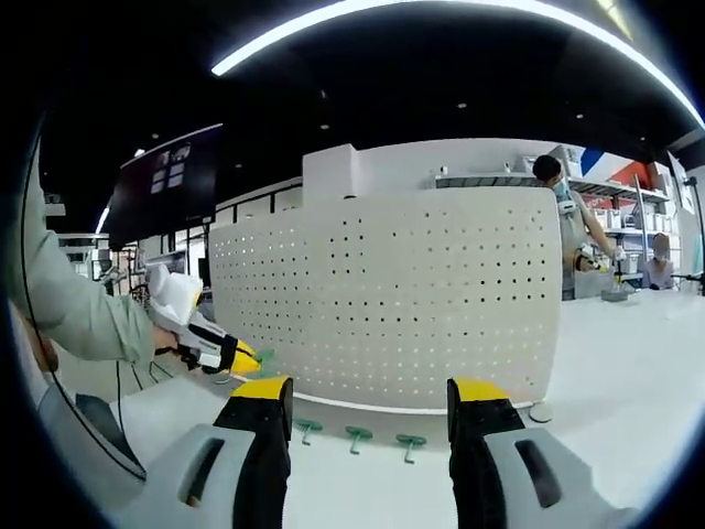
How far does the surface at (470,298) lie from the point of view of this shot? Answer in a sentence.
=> The surface at (470,298) is at a depth of 0.317 metres.
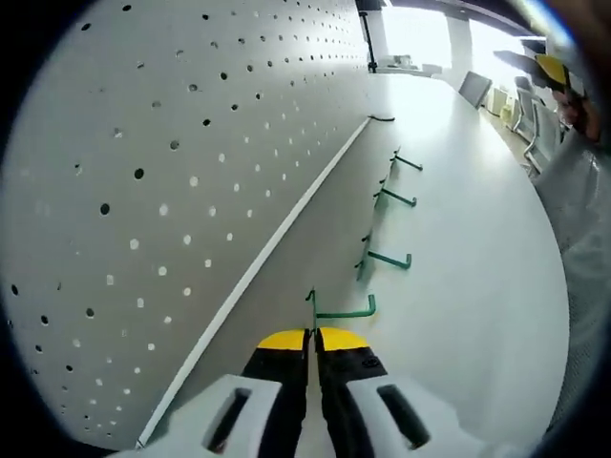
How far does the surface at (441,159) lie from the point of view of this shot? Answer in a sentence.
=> The surface at (441,159) is at a depth of 0.245 metres.
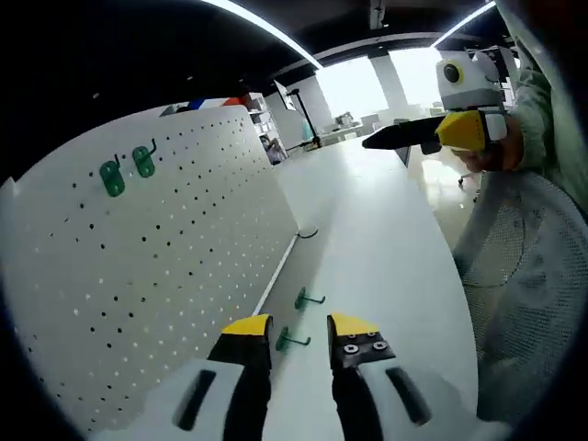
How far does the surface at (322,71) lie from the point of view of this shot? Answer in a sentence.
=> The surface at (322,71) is at a depth of 4.148 metres.
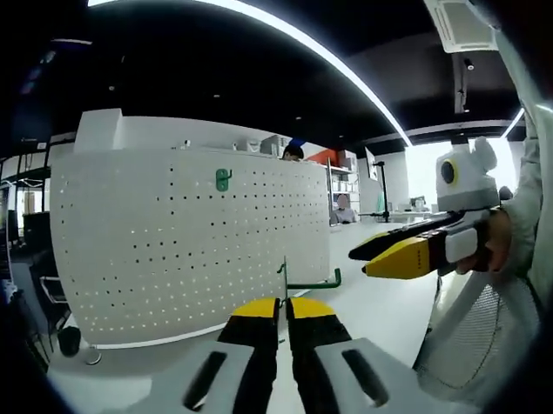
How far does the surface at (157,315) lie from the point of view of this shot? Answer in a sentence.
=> The surface at (157,315) is at a depth of 0.248 metres.
